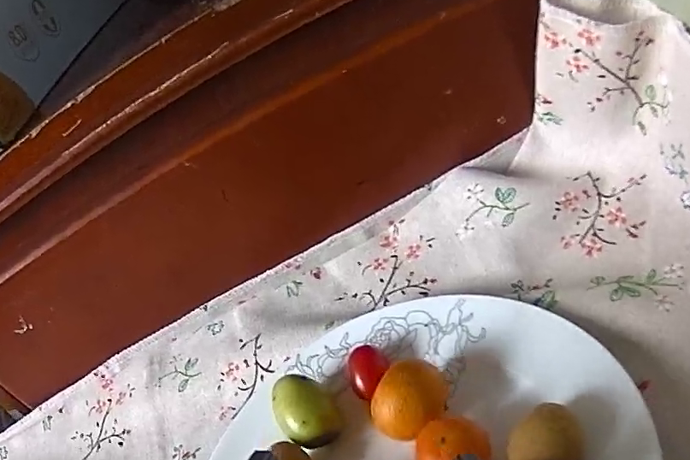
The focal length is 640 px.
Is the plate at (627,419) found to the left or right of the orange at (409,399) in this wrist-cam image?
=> right
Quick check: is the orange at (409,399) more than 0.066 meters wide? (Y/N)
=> N
